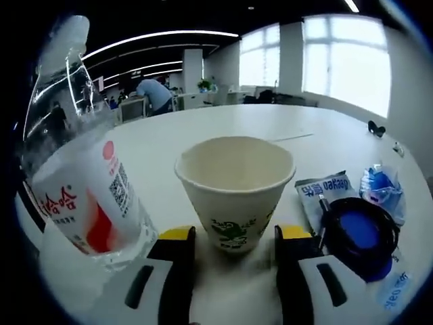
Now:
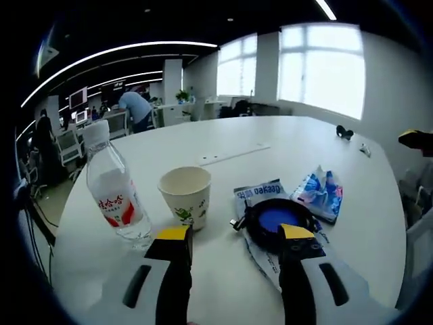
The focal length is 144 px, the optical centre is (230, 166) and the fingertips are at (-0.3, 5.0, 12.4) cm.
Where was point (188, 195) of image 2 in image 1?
[244, 195]
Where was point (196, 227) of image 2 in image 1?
[245, 246]
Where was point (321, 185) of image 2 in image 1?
[393, 181]
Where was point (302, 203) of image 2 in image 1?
[377, 204]
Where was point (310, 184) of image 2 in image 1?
[372, 180]
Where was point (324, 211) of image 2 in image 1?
[396, 215]
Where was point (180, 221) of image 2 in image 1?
[218, 241]
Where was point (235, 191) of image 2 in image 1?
[297, 184]
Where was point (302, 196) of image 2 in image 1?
[374, 195]
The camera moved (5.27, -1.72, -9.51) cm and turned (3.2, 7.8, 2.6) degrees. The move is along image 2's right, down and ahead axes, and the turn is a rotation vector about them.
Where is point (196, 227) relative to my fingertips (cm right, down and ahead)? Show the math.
Same point in image 1: (245, 246)
Lens distortion: too large to triangulate
Depth by eye ≈ 19.5 cm
Right of the camera ≈ -5.1 cm
Down from the camera ≈ 8.9 cm
Offset = (right, down, depth) − fingertips = (-5.1, 8.9, 19.5) − (-0.3, 5.0, 12.4) = (-4.8, 3.9, 7.1) cm
Between the fingers? no
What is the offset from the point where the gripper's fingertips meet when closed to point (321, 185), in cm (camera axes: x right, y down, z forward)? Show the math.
Same point in image 1: (393, 181)
Lens distortion: too large to triangulate
Depth by eye ≈ 21.7 cm
Right of the camera ≈ 16.1 cm
Down from the camera ≈ 3.2 cm
Offset = (right, down, depth) − fingertips = (16.1, 3.2, 21.7) − (-0.3, 5.0, 12.4) = (16.4, -1.8, 9.3) cm
Between the fingers? no
